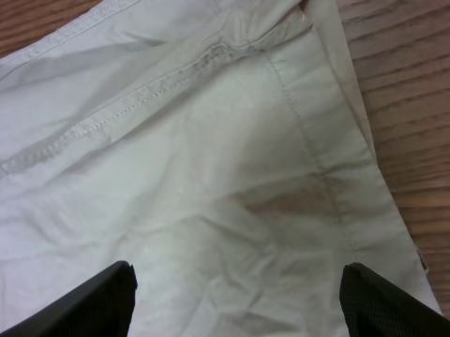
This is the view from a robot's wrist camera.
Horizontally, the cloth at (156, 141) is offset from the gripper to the left.
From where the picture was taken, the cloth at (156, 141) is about 202 millimeters away.
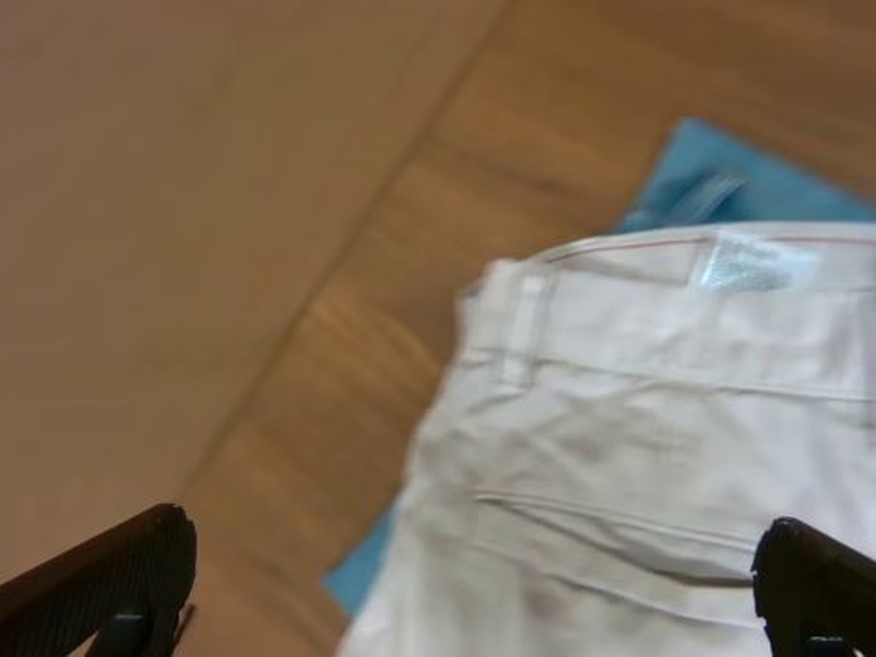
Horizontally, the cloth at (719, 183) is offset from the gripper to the right.
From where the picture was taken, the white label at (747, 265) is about 226 millimeters away.
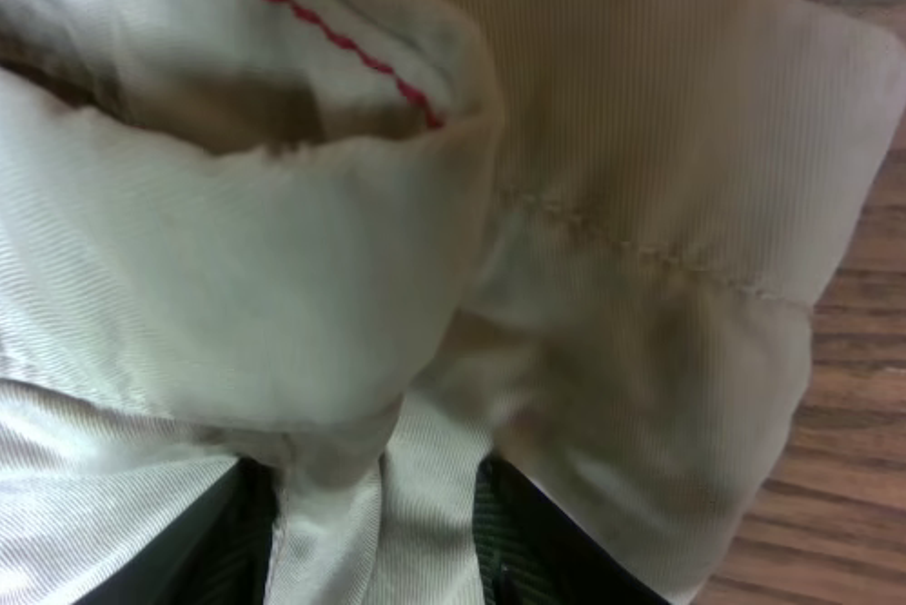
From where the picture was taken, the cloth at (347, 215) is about 81 millimeters away.
